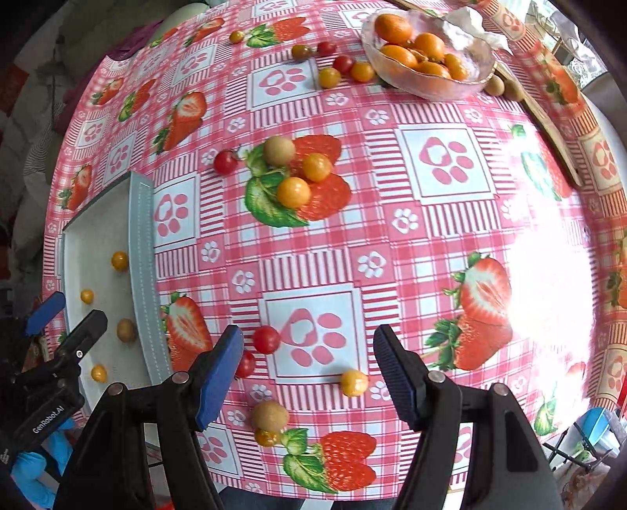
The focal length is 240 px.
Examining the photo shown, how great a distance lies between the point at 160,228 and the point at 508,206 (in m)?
0.320

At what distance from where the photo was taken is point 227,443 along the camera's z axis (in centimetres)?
18.2

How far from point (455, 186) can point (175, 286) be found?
0.254 meters

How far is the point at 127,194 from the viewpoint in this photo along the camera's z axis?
0.708 ft

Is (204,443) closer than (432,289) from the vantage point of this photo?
No

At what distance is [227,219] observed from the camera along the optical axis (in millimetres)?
191

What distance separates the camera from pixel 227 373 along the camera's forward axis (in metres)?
0.089

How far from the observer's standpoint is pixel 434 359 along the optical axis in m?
0.151

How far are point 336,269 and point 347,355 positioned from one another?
2.46 inches

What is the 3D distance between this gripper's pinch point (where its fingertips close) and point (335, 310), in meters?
0.044

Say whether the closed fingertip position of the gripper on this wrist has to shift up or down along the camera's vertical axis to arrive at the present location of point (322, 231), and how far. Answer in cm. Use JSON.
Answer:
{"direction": "up", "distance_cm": 6.3}

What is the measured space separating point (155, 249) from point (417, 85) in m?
0.278

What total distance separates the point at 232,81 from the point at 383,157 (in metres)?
0.197

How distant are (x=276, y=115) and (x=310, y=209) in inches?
3.98

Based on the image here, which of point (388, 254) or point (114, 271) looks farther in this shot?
point (114, 271)

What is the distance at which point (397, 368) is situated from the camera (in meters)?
0.080

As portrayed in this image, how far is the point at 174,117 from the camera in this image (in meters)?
0.217

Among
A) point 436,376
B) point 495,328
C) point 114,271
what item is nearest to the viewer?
point 436,376

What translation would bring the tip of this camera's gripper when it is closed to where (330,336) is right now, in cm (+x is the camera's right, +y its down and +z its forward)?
(1.6, 1.2, 3.9)

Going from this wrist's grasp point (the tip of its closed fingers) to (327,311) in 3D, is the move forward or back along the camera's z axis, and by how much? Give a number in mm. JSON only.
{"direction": "forward", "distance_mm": 41}

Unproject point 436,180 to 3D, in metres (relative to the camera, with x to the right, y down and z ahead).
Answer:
(0.099, -0.067, 0.157)

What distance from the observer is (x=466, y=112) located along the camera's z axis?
151 mm

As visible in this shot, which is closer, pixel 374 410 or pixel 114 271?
pixel 374 410

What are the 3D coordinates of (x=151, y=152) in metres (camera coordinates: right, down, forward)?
(-0.188, -0.139, 0.223)

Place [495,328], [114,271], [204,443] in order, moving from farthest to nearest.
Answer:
[114,271]
[204,443]
[495,328]

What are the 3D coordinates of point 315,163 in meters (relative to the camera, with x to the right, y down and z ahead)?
(0.006, -0.074, 0.160)

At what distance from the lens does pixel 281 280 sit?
7.01 inches
